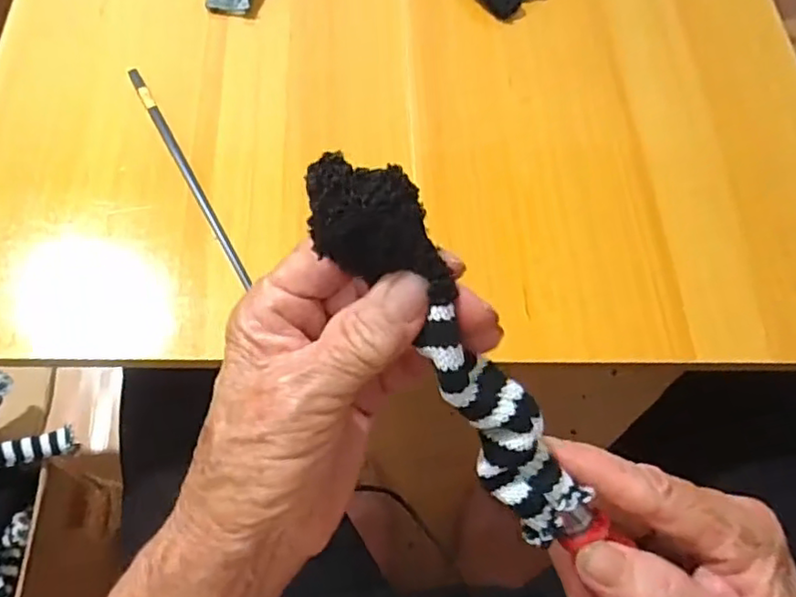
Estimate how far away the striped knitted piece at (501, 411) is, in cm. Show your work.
Edges: (319, 157), (586, 528)
Physical size ~ 15.3 cm
Size in the image = sqrt((586 - 319)**2 + (528 - 157)**2) = 457 px
Focal length ~ 620 px
Distance from the camera = focal length * physical size / size in the image = 620 * 15.3 / 457 = 20.8 cm
